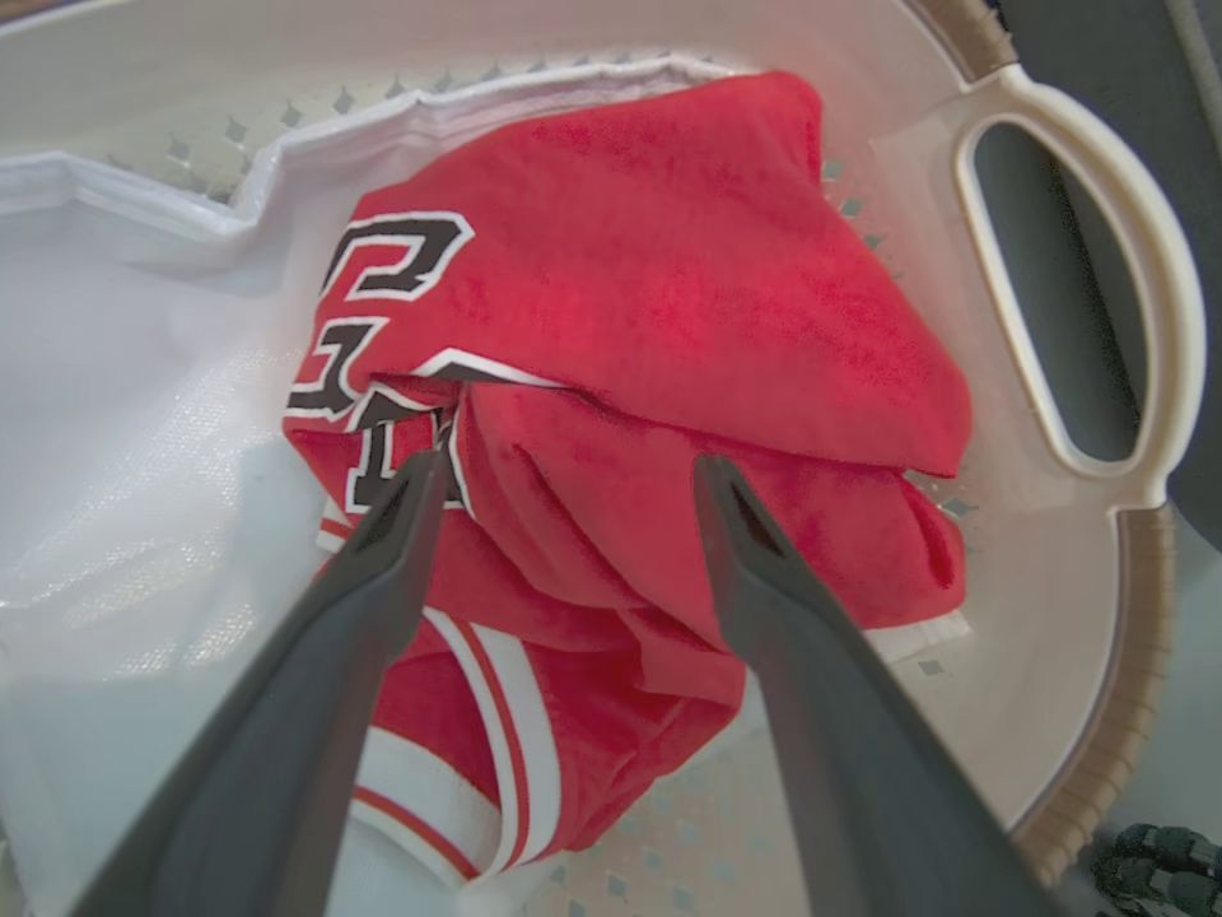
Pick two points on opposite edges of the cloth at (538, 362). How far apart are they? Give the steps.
Actual span ~ 17.5 cm
Edge pixels: (435, 161), (724, 723)
Span in pixels = sqrt((724 - 435)**2 + (723 - 161)**2) = 632 px
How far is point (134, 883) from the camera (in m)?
0.049
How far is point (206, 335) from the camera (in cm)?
16.0
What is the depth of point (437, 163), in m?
0.149
